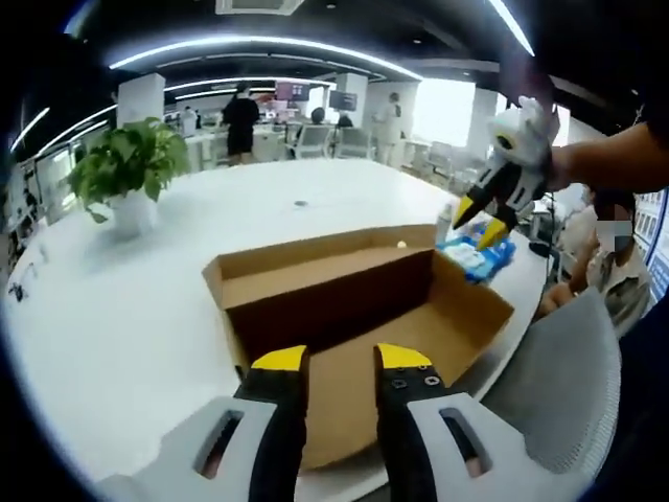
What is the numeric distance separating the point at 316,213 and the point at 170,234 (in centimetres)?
38.3

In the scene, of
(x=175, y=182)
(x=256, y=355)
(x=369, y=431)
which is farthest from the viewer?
(x=175, y=182)

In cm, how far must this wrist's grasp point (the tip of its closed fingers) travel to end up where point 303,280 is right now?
12.6

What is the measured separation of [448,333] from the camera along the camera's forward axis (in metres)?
0.284

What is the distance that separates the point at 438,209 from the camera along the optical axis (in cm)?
71.3

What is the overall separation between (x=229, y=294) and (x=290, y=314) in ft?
0.244

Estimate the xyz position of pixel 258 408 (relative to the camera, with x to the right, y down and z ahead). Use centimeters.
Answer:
(-2.6, 4.8, 5.0)

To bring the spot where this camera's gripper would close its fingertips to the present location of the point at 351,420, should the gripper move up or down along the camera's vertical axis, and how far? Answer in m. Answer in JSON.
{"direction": "down", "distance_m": 0.127}

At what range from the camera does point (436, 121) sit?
4199mm

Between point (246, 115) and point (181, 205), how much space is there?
2376 millimetres

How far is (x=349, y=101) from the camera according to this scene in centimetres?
332.2

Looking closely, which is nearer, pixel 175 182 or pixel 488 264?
pixel 488 264

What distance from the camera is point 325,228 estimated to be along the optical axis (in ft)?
1.658

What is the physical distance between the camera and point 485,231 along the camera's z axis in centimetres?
22.6

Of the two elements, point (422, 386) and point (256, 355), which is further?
point (256, 355)

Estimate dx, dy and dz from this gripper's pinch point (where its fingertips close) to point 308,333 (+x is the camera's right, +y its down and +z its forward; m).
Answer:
(-0.039, 0.051, 0.127)

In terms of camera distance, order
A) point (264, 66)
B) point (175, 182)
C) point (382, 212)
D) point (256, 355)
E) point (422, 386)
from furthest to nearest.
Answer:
point (264, 66) > point (175, 182) > point (382, 212) > point (256, 355) > point (422, 386)

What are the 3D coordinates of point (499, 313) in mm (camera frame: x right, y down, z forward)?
(203, 83, 225)

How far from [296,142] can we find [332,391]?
9.068 ft

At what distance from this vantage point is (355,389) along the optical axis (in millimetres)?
209

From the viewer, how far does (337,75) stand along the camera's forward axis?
5.101m

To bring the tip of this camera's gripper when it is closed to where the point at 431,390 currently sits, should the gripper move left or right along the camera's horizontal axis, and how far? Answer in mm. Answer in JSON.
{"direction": "right", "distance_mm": 36}

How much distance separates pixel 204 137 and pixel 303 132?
1502 millimetres

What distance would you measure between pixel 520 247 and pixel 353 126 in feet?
9.629

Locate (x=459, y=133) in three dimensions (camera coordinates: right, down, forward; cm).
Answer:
(255.7, -254.0, 387.7)

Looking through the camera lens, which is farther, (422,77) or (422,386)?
(422,77)

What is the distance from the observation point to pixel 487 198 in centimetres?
24.3
